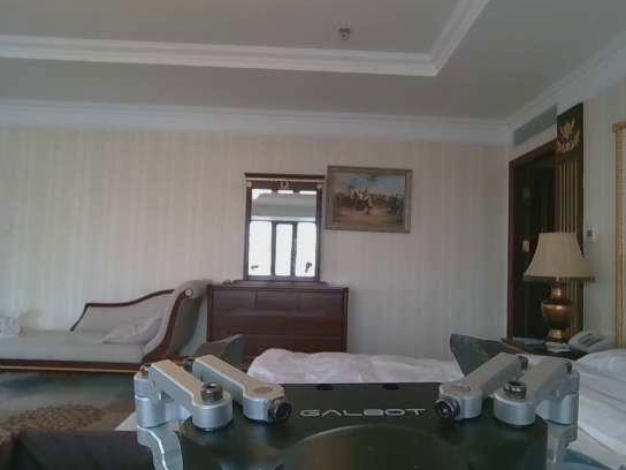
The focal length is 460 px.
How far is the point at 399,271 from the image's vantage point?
4221 mm

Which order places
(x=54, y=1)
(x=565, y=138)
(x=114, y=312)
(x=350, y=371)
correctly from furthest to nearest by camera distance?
(x=114, y=312), (x=565, y=138), (x=54, y=1), (x=350, y=371)

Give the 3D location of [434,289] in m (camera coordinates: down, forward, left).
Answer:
(0.512, 4.214, -1.137)

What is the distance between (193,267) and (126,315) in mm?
708

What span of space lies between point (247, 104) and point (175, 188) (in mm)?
1020

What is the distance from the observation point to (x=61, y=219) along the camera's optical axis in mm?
4176

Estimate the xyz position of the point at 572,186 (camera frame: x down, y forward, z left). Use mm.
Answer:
(-352, 3201, -1866)

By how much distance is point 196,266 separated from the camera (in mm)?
4184

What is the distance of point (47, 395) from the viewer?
11.216 feet

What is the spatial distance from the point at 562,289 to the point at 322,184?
2179 mm

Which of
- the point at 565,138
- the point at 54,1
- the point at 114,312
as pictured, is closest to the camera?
the point at 54,1

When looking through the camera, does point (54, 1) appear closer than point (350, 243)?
Yes

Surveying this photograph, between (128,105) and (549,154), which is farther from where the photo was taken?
(128,105)

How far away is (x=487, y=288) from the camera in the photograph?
13.838ft

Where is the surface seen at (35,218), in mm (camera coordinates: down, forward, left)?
(-151, 4169, 2531)

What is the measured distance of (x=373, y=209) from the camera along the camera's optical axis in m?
4.250

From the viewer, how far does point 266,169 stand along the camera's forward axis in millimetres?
4257

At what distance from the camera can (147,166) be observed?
4229 mm

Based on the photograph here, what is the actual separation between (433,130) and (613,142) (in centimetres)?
173.5

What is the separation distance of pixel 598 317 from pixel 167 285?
3432mm

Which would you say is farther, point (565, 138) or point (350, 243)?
point (350, 243)

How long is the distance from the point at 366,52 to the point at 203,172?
6.081 ft

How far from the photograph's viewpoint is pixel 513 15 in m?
2.545
